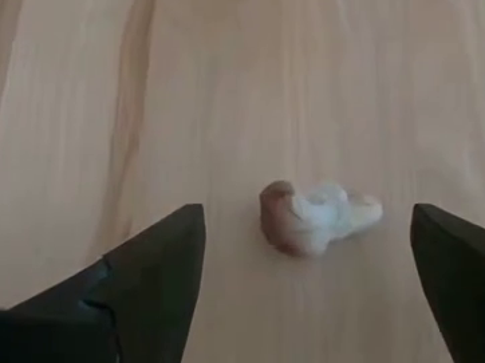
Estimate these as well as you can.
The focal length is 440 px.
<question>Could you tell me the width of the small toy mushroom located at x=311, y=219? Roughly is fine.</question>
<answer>2cm</answer>
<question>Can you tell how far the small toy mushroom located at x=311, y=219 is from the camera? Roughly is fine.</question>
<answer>12cm</answer>
